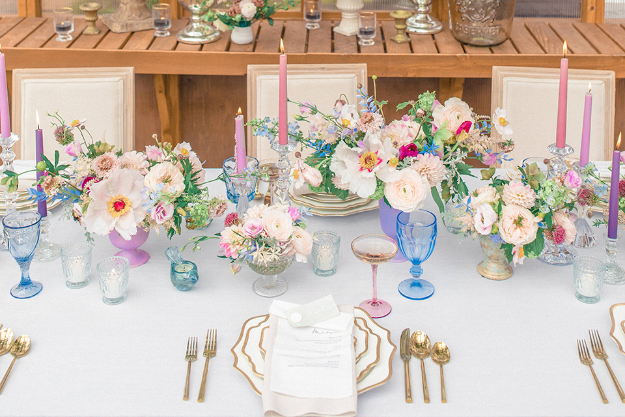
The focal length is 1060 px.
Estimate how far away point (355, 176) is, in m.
1.938
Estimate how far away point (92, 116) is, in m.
2.684
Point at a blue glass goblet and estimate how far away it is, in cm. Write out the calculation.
Pixel: (416, 250)
Endpoints: (416, 299), (417, 210)
Span in the image = √((417 − 416)² + (299 − 210)²) = 89 px
Real span ≈ 16.0 cm
Depth = focal length × real span ÷ span in the image = 1060 × 16.0 ÷ 89 = 190.6 cm
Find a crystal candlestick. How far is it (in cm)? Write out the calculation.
Pixel: (550, 247)
Endpoints: (558, 147), (558, 264)
Span in the image = 264 − 147 = 117 px
Real span ≈ 22.3 cm
Depth = focal length × real span ÷ span in the image = 1060 × 22.3 ÷ 117 = 202.0 cm
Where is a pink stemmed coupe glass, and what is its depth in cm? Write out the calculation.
Pixel: (375, 258)
Endpoints: (374, 234), (376, 318)
Span in the image = √((376 − 374)² + (318 − 234)²) = 84 px
Real span ≈ 14.6 cm
Depth = focal length × real span ÷ span in the image = 1060 × 14.6 ÷ 84 = 184.2 cm
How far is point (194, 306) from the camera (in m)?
1.878
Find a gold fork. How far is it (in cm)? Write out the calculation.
Pixel: (208, 356)
Endpoints: (200, 402), (213, 329)
Span in the image = √((213 − 200)² + (402 − 329)²) = 74 px
Real span ≈ 12.3 cm
Depth = focal length × real span ÷ span in the image = 1060 × 12.3 ÷ 74 = 176.2 cm
